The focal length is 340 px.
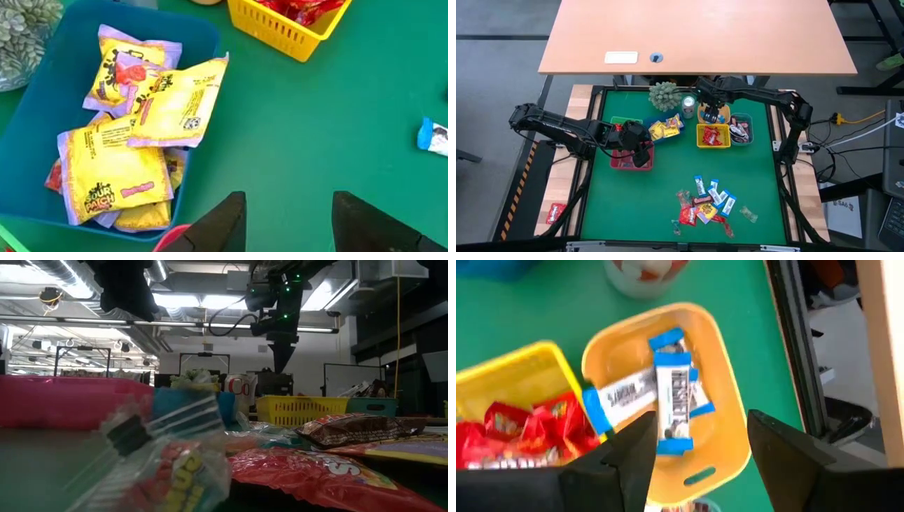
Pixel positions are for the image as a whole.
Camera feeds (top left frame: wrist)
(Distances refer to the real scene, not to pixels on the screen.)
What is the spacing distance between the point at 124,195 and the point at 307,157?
0.537 feet

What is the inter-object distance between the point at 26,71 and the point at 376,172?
1.011 feet

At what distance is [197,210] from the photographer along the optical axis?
287 mm

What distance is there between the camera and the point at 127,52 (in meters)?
0.31

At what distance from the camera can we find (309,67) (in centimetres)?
36.2

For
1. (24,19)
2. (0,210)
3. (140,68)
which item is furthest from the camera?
(140,68)

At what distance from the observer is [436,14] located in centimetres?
41.1

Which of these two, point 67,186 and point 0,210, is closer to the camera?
point 0,210

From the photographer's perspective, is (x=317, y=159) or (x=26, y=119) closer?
(x=26, y=119)

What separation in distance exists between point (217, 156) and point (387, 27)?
0.26 metres

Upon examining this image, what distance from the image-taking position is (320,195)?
29.8 centimetres

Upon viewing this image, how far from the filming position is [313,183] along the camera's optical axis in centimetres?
30.3

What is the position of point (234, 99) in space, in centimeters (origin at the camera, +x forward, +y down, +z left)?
(33.8, -2.5, -1.1)

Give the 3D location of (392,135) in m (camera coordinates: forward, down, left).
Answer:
(0.330, 0.009, -0.169)

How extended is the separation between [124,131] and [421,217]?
272 millimetres

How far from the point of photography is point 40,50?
0.890 feet

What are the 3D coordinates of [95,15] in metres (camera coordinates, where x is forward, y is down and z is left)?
(0.307, -0.095, 0.110)

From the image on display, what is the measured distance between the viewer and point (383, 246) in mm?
66

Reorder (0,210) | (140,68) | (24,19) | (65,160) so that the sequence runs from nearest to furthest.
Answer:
(0,210) → (24,19) → (65,160) → (140,68)

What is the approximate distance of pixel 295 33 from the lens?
0.32 metres

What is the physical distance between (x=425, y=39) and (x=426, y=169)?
0.17 m

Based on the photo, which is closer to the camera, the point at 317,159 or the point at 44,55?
the point at 44,55

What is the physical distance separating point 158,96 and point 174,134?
0.155 feet
